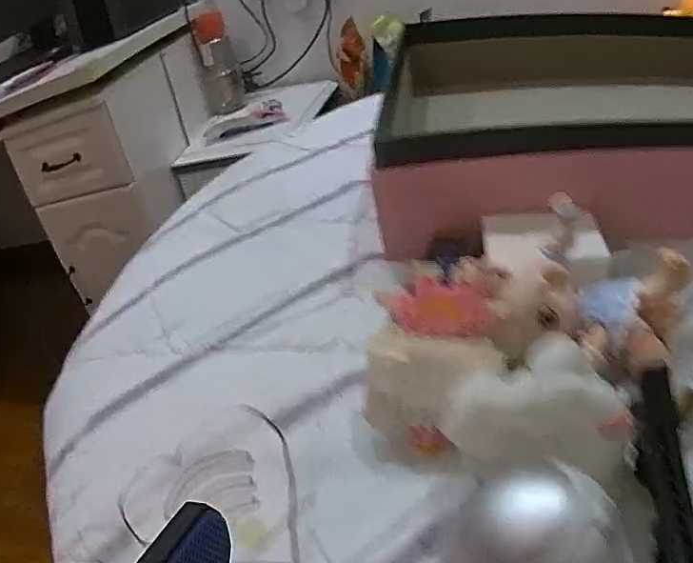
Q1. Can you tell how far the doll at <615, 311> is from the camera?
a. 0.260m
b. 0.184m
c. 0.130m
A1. b. 0.184m

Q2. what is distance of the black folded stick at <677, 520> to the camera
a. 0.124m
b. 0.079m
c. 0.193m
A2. a. 0.124m

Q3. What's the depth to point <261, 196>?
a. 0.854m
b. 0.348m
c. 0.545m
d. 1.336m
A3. b. 0.348m

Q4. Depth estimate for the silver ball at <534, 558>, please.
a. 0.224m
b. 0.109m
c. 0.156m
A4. b. 0.109m

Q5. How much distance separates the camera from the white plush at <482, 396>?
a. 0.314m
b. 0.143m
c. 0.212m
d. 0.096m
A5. b. 0.143m

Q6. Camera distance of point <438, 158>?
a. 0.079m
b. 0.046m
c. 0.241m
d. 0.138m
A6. c. 0.241m

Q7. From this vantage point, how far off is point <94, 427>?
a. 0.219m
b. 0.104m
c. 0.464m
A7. a. 0.219m

